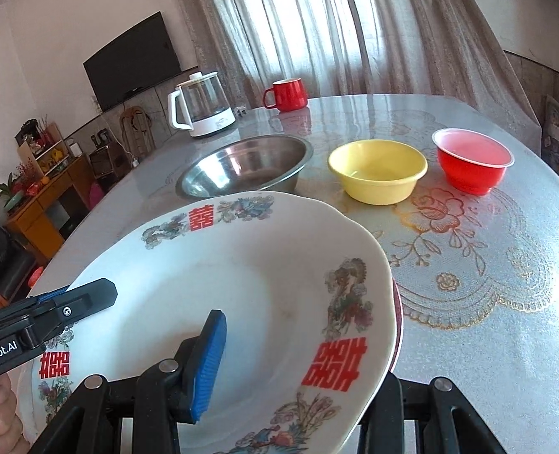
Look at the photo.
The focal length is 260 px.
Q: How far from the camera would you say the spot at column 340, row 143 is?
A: 42.3 centimeters
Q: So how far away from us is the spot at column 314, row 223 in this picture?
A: 13.6 centimeters
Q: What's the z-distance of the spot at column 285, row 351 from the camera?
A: 10.6 centimeters
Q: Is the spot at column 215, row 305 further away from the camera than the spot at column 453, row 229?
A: No
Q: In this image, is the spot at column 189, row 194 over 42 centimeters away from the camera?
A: No
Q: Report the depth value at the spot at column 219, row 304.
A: 13.9 centimeters
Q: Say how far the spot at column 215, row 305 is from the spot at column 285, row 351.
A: 5.2 centimeters
